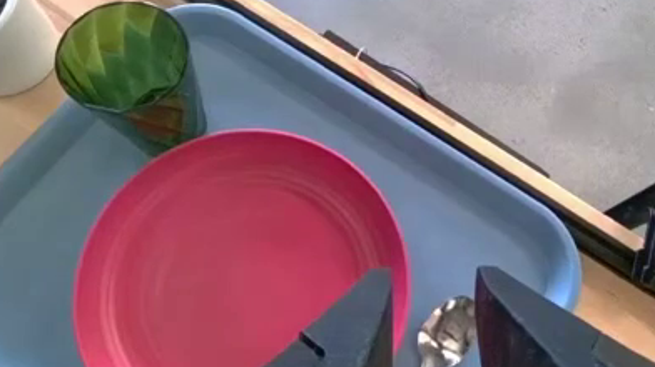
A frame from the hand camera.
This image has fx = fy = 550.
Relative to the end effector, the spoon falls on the right.
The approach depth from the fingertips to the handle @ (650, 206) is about 0.354 meters.
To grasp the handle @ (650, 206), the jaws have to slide right.
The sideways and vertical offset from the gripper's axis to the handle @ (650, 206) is 0.225 meters to the right and 0.122 meters down.
